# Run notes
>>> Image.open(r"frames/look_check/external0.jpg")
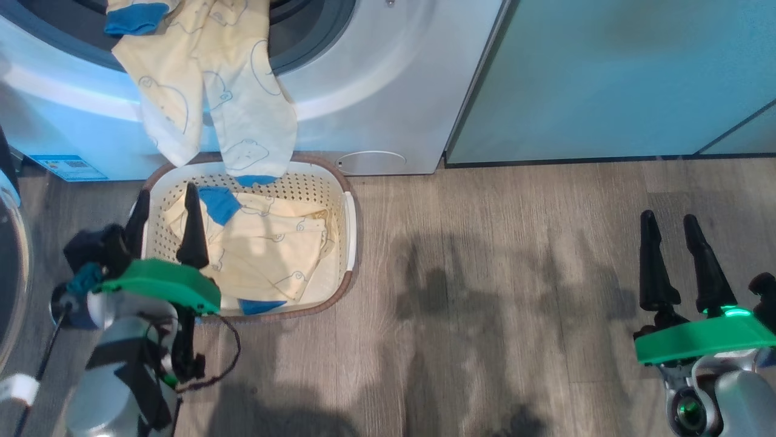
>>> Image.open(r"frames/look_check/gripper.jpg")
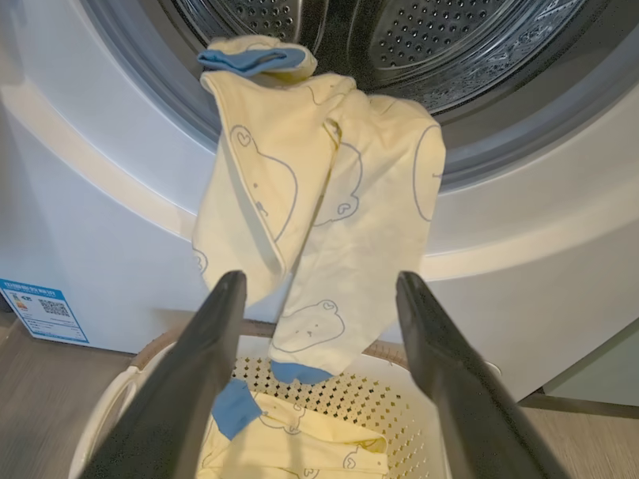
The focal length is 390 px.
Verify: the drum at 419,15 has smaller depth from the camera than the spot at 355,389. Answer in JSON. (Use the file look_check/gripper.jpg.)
{"estimate": false}
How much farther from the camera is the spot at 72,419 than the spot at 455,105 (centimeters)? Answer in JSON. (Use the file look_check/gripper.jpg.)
{"estimate_cm": 15}
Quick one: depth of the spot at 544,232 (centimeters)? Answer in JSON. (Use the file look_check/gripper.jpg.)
{"estimate_cm": 28}
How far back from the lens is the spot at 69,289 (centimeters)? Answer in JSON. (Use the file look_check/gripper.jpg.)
{"estimate_cm": 37}
